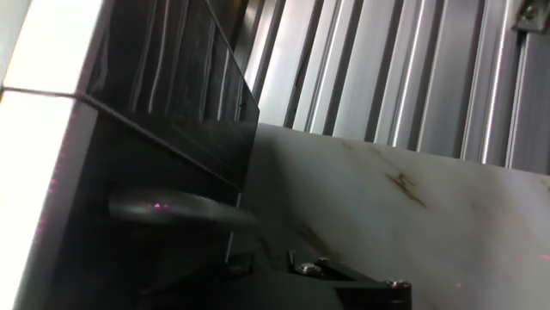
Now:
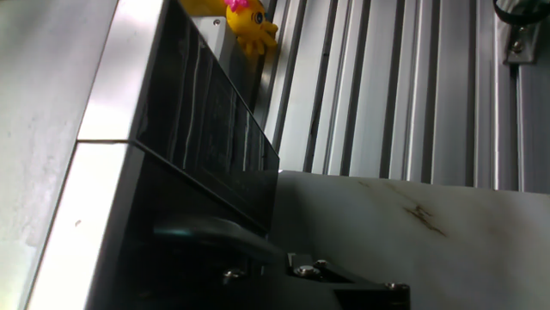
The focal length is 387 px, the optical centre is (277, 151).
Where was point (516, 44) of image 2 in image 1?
[529, 8]
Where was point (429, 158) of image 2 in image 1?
[419, 124]
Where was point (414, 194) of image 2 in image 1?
[398, 161]
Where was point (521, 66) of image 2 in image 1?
[529, 34]
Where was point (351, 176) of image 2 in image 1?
[335, 135]
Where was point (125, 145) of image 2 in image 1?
[72, 101]
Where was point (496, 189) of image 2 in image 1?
[483, 161]
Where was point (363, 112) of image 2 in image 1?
[355, 67]
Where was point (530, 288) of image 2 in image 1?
[503, 266]
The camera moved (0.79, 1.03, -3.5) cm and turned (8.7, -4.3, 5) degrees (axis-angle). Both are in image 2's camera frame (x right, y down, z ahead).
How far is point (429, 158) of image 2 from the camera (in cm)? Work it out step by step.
Match in image 1: (419, 124)
Lens distortion: small
With the camera's turn undone = (419, 124) rotated by (-8.7, 4.3, -5) degrees = (452, 169)
Shift in x = 452 − 429 = 23 px
Pixels from centre = 452 − 277 = 175 px
Depth = (focal length × move right − pixels from centre × move ahead) / shift = (387 × 0.79 − 175 × (-3.5)) / 23 = (305.73 − (-612.5)) / 23 = 918.23 / 23 = 39.9 cm
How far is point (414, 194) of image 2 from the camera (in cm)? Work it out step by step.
Match in image 1: (398, 161)
Lens distortion: small
With the camera's turn undone = (398, 161) rotated by (-8.7, 4.3, -5) degrees = (436, 209)
Shift in x = 436 − 414 = 22 px
Pixels from centre = 436 − 277 = 159 px
Depth = (focal length × move right − pixels from centre × move ahead) / shift = (387 × 0.79 − 159 × (-3.5)) / 22 = (305.73 − (-556.5)) / 22 = 862.23 / 22 = 39.2 cm
